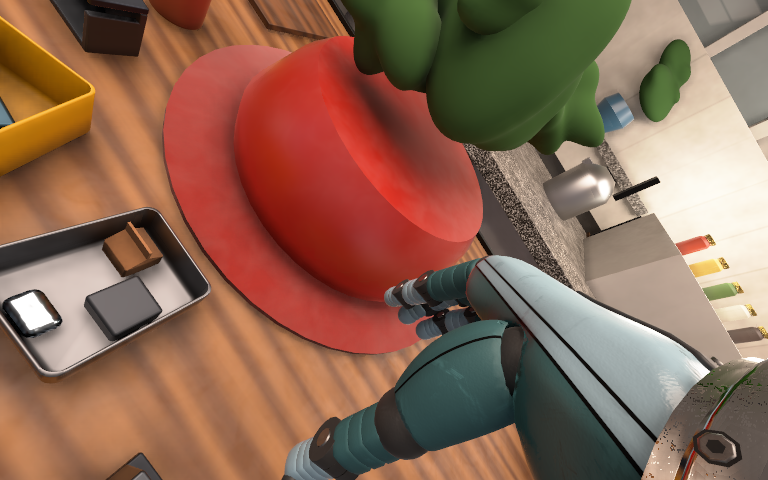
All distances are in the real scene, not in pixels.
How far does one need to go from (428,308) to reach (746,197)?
2.518 metres

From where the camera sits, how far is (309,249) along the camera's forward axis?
37.4 cm

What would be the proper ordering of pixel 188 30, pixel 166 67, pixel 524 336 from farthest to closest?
1. pixel 188 30
2. pixel 166 67
3. pixel 524 336

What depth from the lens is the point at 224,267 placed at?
1.125 ft

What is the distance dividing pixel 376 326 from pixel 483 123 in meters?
0.311

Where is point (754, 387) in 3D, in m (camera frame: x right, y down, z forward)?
(0.046, 0.018, 0.038)

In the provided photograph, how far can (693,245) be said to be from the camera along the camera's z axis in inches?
56.99

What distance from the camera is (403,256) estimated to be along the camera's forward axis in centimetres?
39.0

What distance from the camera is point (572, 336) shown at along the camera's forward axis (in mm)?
63

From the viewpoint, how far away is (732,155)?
166.0 cm

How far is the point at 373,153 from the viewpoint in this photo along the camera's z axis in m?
0.372

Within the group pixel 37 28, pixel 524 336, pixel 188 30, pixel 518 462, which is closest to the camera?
pixel 524 336

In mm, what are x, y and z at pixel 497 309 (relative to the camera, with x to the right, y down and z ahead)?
(33, 20, 88)

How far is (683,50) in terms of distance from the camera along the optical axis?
158.0 cm

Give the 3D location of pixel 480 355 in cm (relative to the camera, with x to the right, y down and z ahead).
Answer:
(2.3, 2.8, 7.3)

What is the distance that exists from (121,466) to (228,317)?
0.138m

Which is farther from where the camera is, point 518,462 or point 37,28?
point 518,462

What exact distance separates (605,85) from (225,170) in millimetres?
2236

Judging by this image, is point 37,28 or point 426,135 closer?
point 37,28

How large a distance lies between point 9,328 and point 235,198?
0.732ft

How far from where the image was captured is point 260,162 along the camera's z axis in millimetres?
364

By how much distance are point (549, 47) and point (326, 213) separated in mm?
268

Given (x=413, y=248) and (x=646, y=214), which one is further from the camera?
(x=646, y=214)
